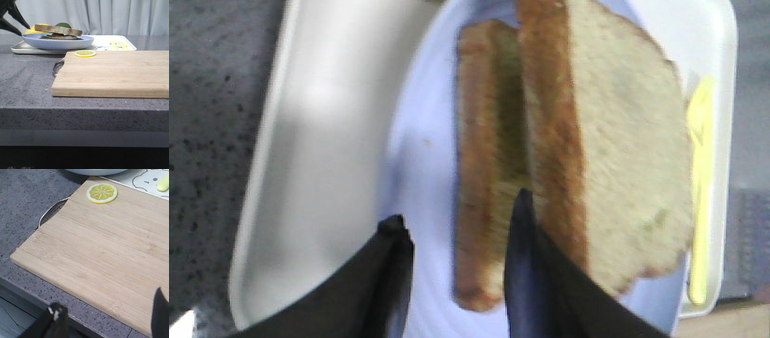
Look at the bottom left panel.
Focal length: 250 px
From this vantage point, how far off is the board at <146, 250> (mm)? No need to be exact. 384 mm
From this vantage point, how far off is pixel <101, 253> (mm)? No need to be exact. 390 mm
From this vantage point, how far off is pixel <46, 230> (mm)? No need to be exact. 433 mm
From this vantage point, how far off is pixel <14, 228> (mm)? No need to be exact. 465 mm
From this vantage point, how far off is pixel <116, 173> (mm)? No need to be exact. 530 mm
